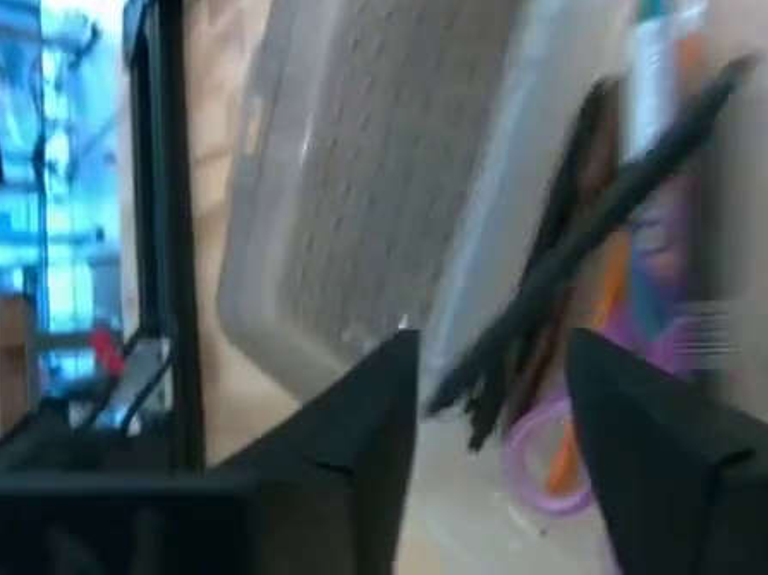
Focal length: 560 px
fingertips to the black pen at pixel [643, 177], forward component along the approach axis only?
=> 76 millimeters
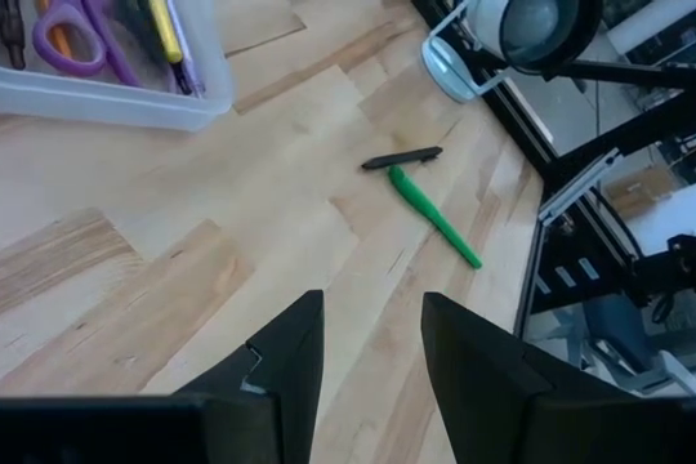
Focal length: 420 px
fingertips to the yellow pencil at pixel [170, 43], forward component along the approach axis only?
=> 195 millimeters
